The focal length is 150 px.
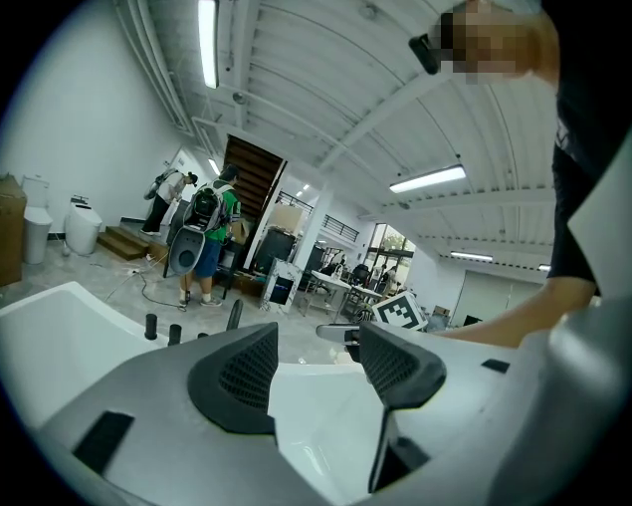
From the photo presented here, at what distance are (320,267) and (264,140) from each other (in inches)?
111.30

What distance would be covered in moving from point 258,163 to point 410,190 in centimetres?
331.8

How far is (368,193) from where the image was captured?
10.850 feet

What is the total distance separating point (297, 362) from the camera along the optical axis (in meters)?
1.356

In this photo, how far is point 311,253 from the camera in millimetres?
3172

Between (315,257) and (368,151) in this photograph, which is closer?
(368,151)

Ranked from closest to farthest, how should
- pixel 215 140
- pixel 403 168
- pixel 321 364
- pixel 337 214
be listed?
pixel 321 364 < pixel 403 168 < pixel 215 140 < pixel 337 214

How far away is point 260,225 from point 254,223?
0.791 metres

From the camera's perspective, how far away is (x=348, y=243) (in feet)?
17.525

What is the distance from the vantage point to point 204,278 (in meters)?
1.462

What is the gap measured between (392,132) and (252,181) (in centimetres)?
320.9

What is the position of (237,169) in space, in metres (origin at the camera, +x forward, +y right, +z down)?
(1.452, -0.886, -0.933)

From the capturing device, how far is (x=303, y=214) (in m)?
4.166

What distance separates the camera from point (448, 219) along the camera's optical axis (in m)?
2.665

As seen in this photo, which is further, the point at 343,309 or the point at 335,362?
the point at 343,309

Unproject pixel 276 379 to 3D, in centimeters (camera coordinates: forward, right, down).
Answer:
(47.5, -15.6, 49.1)

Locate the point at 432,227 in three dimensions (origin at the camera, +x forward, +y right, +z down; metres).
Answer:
(3.351, 3.082, -0.671)

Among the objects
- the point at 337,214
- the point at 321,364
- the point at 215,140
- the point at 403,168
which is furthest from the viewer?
the point at 337,214

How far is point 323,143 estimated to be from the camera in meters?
2.250

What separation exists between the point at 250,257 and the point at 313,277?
1283mm

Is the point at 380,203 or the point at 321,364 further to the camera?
the point at 380,203

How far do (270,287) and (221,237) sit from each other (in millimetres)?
1091

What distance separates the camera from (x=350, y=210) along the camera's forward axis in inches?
205.38
